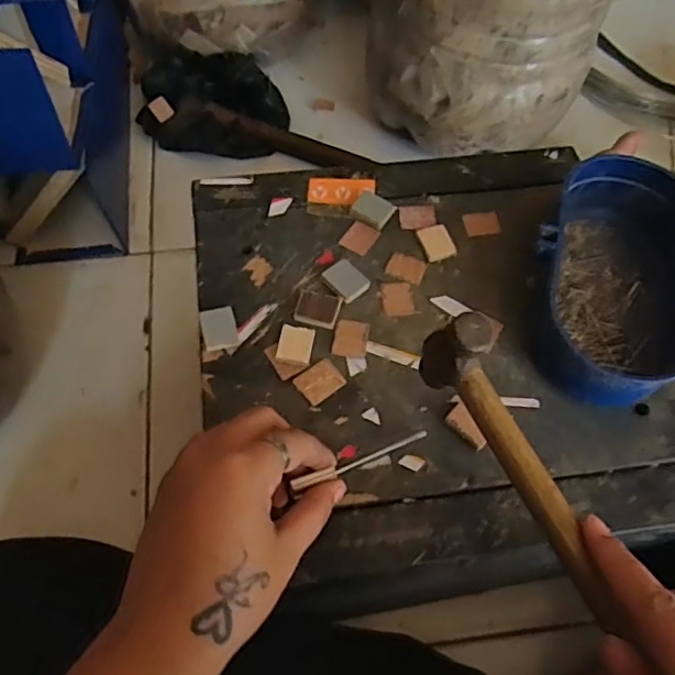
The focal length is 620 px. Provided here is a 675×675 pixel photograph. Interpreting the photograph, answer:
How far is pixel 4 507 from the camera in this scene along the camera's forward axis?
0.513 metres

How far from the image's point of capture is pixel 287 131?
2.427ft

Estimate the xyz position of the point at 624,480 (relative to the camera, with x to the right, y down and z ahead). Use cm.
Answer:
(15.5, 7.7, 33.4)

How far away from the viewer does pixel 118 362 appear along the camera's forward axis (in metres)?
0.590

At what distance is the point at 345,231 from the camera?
16.29 inches

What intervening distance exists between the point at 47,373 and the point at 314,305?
1.090 feet

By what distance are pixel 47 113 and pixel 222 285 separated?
25.0 cm

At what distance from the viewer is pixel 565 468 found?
0.335 metres

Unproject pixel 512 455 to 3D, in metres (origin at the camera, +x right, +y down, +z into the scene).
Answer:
(0.077, 0.052, 0.270)

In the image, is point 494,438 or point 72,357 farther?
point 72,357

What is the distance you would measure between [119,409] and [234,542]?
1.176 ft

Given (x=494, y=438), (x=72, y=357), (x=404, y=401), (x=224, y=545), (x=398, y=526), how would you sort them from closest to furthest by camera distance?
1. (x=224, y=545)
2. (x=494, y=438)
3. (x=398, y=526)
4. (x=404, y=401)
5. (x=72, y=357)

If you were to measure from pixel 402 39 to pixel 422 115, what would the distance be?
78 mm

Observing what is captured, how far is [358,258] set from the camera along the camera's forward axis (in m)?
0.401

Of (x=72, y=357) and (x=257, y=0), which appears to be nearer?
(x=72, y=357)

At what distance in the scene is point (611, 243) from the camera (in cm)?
41.8

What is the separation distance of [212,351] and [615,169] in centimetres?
27.6

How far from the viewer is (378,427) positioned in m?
0.344

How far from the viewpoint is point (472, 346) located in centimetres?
26.9

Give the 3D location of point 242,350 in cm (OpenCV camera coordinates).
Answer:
(-5.6, 0.7, 36.5)

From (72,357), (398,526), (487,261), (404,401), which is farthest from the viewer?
(72,357)

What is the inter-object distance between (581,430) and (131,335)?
428 mm

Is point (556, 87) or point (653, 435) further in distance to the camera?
point (556, 87)
